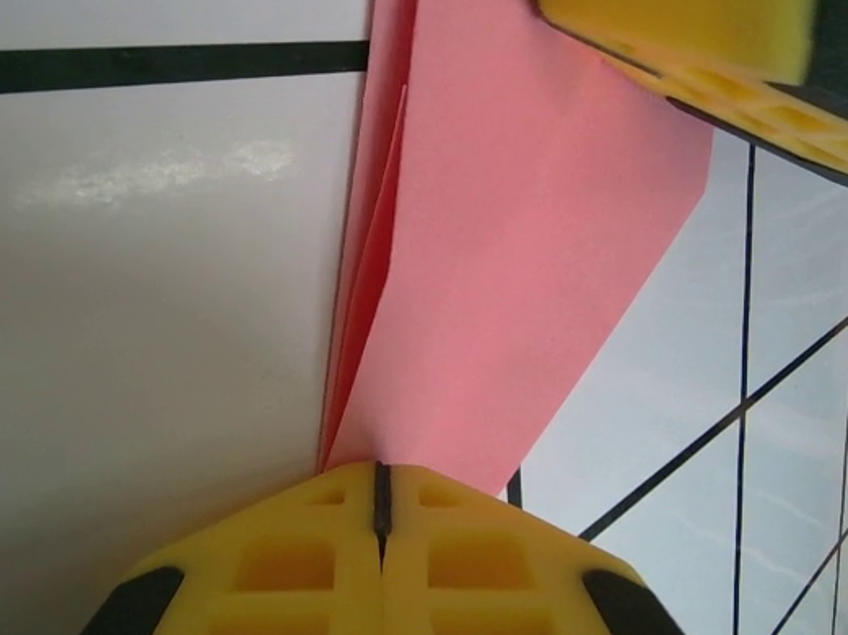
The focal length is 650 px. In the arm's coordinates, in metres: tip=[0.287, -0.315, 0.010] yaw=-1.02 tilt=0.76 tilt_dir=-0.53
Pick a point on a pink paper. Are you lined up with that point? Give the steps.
Pink paper: pixel (550, 181)
Where the gripper would land if it went straight down: (367, 488)
Gap right in the picture ≈ 0.039 m
Gap up in the picture ≈ 0.045 m
Picture right, in the arm's axes = (cos(yaw), sin(yaw)) = (cos(-1.02), sin(-1.02)) = (0.523, -0.852)
Picture up, in the arm's axes = (-sin(yaw), cos(yaw)) = (0.852, 0.523)
Move = gap right × picture right + gap up × picture up = 0.039 × (0.523, -0.852) + 0.045 × (0.852, 0.523) = (0.059, -0.010) m
New position = tip + move = (0.287, -0.315) + (0.059, -0.010) = (0.346, -0.325) m
Distance to move = √(0.059² + (-0.010)²) = 0.060 m
Lined up (within 0.02 m)? 0.060 ≥ 0.02, so no
